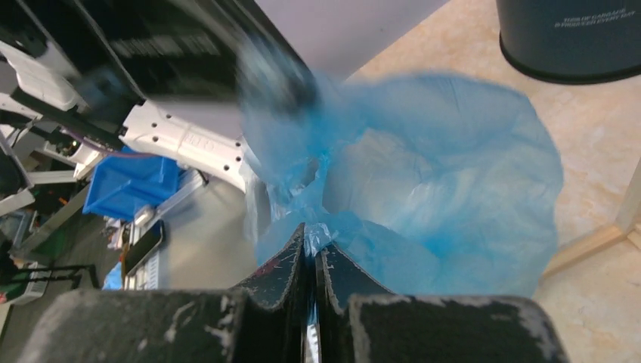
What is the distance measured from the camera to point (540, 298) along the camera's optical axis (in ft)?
1.112

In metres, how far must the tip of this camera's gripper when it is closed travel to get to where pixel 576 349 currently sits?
0.324

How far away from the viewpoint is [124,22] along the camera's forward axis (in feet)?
0.365

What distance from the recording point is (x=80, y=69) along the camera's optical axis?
0.125 meters

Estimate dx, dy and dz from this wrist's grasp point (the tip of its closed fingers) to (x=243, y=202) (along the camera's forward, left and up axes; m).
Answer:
(0.524, 0.156, -0.018)

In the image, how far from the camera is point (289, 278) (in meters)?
0.085

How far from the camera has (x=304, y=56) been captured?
67.0 centimetres

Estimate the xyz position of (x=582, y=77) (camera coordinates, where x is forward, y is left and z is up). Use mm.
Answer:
(400, -325, 132)

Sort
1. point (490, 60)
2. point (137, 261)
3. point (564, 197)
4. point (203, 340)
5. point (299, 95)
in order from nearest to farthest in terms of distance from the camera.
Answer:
point (203, 340) < point (299, 95) < point (564, 197) < point (490, 60) < point (137, 261)

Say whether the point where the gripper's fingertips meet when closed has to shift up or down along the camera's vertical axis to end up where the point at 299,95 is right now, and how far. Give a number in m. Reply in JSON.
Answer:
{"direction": "up", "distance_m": 0.050}

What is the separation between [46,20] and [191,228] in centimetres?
66.5

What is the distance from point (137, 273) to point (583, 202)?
0.864 m

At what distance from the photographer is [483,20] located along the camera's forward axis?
53.3cm

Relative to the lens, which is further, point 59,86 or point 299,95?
point 59,86

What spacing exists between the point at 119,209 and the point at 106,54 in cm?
83.1

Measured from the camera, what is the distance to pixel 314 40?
2.129 feet

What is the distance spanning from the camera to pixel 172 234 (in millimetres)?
764

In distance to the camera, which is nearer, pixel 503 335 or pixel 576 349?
pixel 503 335

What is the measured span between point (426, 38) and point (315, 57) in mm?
222

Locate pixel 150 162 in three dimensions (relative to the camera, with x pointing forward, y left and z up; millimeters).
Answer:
(881, 463, 58)

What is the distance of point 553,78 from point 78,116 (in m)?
0.610

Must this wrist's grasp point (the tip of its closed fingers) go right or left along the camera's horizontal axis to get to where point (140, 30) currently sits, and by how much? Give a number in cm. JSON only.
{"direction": "left", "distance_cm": 5.8}

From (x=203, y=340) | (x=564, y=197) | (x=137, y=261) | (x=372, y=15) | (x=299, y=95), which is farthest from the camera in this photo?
(x=137, y=261)

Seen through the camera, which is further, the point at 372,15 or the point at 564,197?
the point at 372,15

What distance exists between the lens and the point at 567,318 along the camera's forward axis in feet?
1.051

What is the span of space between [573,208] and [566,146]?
0.260 feet

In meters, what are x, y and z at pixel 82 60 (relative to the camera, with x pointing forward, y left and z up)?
(0.124, 0.091, 0.047)
